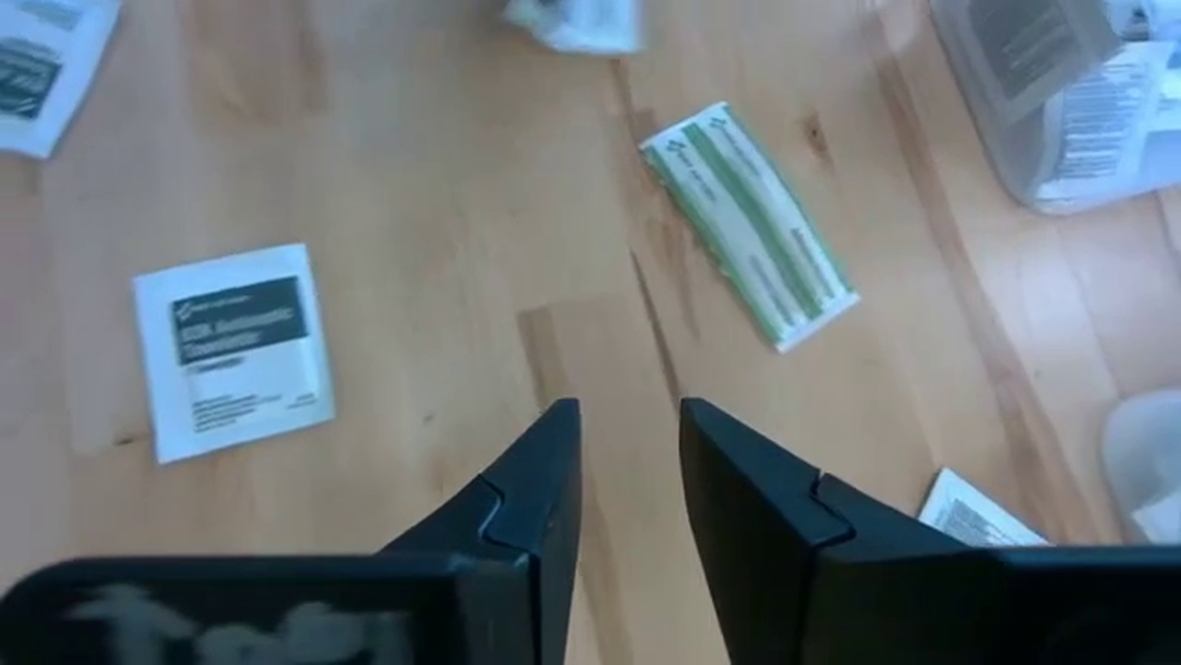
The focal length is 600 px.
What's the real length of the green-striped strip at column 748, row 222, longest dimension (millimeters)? Around 90 mm
